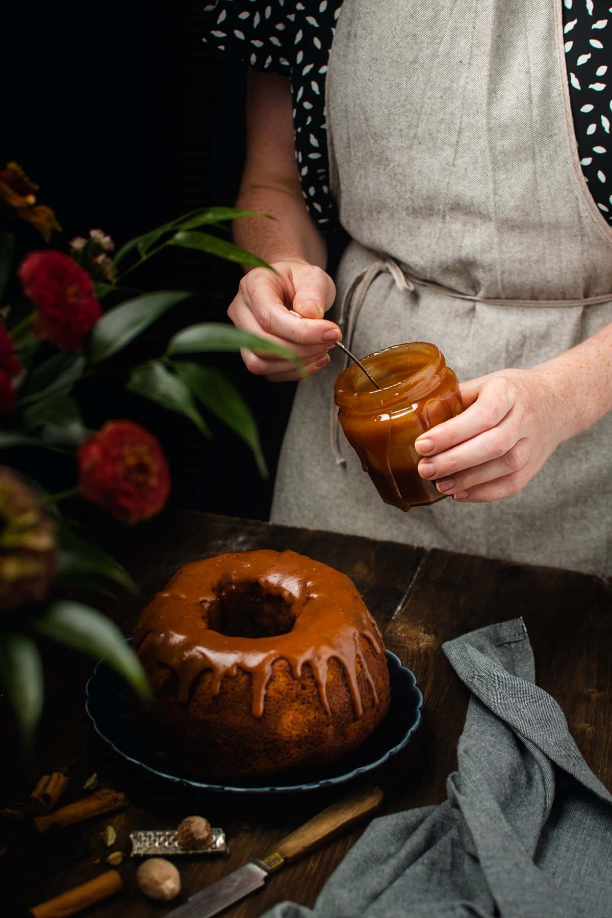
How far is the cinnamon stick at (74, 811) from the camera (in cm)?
78.2
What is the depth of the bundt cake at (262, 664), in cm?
81.0
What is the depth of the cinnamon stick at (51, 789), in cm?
79.5
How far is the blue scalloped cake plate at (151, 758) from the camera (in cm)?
85.6
